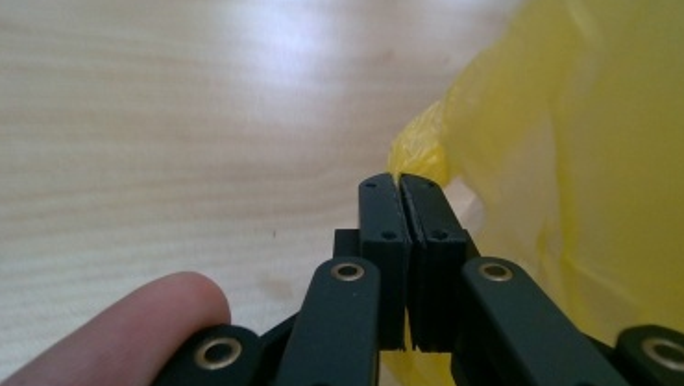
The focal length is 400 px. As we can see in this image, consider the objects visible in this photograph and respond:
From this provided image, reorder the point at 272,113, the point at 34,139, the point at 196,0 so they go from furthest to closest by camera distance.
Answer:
the point at 196,0, the point at 272,113, the point at 34,139

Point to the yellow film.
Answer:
(635, 148)

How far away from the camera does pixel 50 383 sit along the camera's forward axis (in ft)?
0.17

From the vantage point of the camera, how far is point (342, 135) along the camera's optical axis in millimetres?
204

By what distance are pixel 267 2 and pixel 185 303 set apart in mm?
241

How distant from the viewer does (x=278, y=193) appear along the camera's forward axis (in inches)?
6.91

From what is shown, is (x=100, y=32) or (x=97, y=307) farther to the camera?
(x=100, y=32)

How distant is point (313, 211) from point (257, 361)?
11.9 cm

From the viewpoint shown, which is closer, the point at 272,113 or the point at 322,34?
the point at 272,113

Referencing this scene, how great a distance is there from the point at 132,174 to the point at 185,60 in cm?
7.6

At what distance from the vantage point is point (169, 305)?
62mm

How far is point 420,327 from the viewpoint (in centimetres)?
8.3

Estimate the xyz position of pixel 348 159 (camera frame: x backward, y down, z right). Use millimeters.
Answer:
(-196, -16, 3)

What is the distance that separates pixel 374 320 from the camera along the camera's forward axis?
0.06 metres

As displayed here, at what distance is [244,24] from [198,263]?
154 millimetres

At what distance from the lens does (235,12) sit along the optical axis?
243mm

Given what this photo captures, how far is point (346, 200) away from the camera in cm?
18.2

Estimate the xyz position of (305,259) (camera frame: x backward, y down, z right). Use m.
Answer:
(-0.161, 0.026, -0.014)
